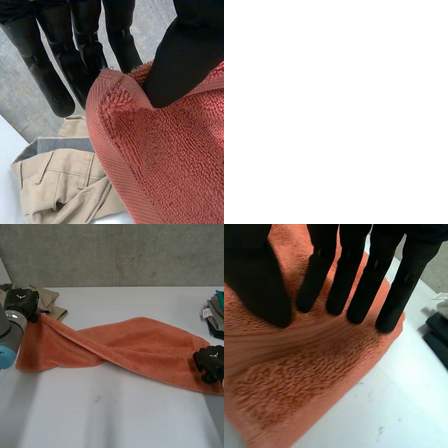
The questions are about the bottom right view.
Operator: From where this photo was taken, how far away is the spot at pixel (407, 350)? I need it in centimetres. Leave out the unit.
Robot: 22.4
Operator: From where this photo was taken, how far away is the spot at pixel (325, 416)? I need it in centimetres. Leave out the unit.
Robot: 11.3
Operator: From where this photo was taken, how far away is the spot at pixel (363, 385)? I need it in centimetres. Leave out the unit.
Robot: 14.6
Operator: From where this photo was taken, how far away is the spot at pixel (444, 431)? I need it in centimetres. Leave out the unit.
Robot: 16.7
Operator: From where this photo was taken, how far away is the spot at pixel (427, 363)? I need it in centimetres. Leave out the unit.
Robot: 23.2
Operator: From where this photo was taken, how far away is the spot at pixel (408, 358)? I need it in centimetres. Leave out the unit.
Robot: 21.3
